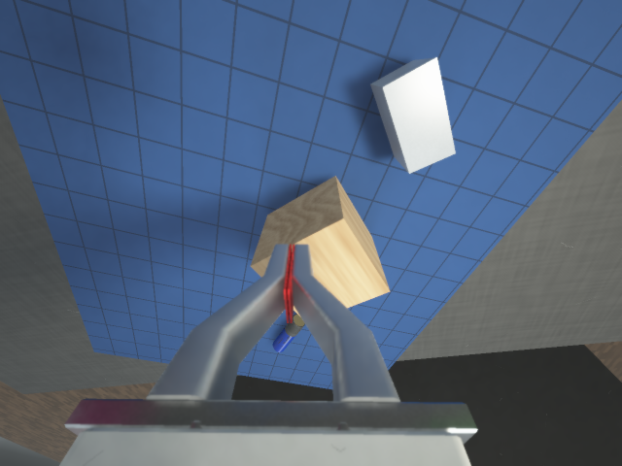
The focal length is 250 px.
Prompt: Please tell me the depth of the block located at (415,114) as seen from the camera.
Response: 11.9 centimeters

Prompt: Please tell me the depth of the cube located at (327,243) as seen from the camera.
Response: 12.8 centimeters

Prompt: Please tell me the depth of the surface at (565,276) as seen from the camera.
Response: 21.7 centimeters

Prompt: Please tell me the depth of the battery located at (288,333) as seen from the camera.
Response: 24.5 centimeters

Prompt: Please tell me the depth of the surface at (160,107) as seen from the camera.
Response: 14.7 centimeters

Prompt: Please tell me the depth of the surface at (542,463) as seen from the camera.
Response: 41.0 centimeters

